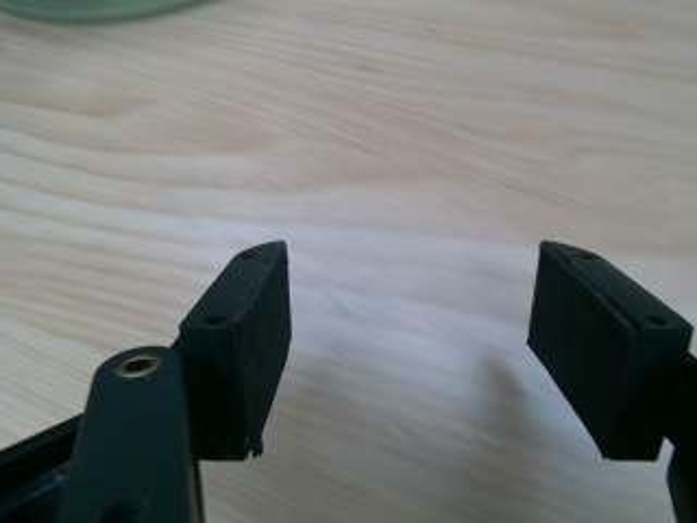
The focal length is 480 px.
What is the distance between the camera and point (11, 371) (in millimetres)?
123

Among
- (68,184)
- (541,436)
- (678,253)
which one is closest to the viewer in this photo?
(541,436)

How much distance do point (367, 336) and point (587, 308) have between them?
0.057 m

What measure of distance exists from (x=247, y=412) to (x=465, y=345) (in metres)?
0.064

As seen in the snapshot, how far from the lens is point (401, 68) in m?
0.176

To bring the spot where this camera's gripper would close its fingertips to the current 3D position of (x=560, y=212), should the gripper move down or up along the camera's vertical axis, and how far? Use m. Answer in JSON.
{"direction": "up", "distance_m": 0.021}

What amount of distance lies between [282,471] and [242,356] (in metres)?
0.048

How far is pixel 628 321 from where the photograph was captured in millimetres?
69

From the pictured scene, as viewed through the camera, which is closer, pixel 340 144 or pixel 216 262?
pixel 216 262

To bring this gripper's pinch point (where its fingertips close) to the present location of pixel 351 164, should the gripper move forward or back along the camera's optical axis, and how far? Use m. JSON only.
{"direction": "forward", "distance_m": 0.041}

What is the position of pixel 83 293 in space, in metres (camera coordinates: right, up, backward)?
(-0.072, -0.009, -0.133)

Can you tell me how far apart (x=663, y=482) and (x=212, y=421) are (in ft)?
0.319

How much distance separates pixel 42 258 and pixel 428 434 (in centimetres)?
11.8

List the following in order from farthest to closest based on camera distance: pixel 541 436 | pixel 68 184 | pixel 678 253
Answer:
1. pixel 68 184
2. pixel 678 253
3. pixel 541 436

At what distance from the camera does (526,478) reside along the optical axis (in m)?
0.102

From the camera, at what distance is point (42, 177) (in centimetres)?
15.7

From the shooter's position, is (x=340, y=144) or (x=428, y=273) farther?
(x=340, y=144)

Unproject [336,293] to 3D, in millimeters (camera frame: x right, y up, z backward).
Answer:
(-3, -9, -129)

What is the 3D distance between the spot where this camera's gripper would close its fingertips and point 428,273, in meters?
0.020

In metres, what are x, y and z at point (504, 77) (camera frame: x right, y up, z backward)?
(0.057, 0.068, -0.171)

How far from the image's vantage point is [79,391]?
11.9 cm

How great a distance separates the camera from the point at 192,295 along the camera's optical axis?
131mm

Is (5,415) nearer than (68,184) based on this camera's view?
Yes

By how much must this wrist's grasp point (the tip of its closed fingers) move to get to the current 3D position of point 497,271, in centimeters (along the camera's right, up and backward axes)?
(2.6, 0.4, -1.7)

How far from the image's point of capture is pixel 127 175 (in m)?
0.155

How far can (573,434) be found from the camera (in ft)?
0.348

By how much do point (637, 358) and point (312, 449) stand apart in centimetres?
7.1
